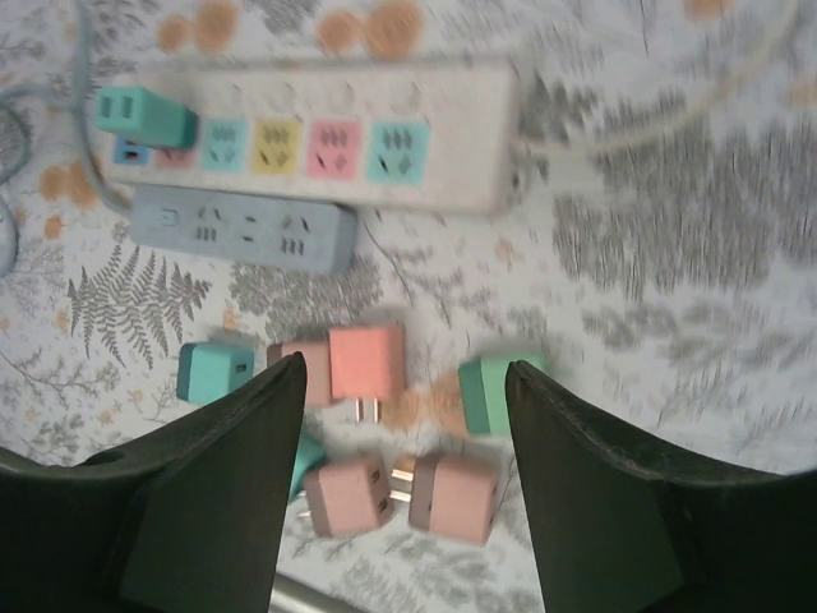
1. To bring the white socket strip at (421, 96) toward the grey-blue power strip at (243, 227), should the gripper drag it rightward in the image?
no
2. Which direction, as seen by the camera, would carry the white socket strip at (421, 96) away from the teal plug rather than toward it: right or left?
right
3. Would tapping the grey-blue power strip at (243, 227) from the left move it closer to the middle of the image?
yes
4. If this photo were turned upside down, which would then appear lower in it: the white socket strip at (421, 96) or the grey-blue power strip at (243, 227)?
the white socket strip
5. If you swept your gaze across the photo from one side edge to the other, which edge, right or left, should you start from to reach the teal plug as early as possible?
left
